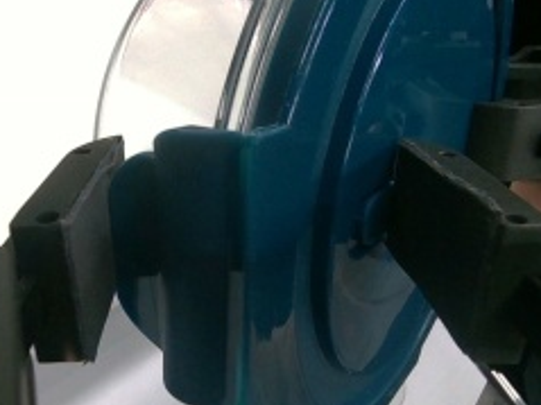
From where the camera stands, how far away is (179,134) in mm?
78

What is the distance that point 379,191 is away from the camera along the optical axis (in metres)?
0.109

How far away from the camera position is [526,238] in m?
0.076

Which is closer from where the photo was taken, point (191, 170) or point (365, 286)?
point (191, 170)

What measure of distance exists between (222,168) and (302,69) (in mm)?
22

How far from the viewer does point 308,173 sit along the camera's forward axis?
9.0cm

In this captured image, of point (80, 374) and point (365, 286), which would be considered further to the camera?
point (80, 374)

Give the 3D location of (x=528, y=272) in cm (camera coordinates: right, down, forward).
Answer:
(3.9, 1.1, 7.9)

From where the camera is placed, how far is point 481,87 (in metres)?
0.163

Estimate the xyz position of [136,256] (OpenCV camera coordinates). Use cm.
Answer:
(-2.6, 1.1, 9.5)

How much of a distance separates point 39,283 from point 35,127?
351mm

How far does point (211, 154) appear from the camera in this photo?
0.255 ft

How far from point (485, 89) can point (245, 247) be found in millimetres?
122

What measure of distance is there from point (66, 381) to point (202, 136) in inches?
12.03

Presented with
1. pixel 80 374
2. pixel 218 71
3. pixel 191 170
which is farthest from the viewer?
pixel 80 374

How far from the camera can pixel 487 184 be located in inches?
3.35

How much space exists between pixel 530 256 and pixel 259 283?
4.2cm

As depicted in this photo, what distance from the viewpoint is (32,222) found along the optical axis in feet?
0.235

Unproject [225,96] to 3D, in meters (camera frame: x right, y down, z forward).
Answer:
(-0.008, -0.020, 0.090)

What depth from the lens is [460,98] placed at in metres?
0.148

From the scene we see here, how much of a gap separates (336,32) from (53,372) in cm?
31.6

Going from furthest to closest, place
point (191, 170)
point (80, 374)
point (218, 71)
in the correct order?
point (80, 374)
point (218, 71)
point (191, 170)
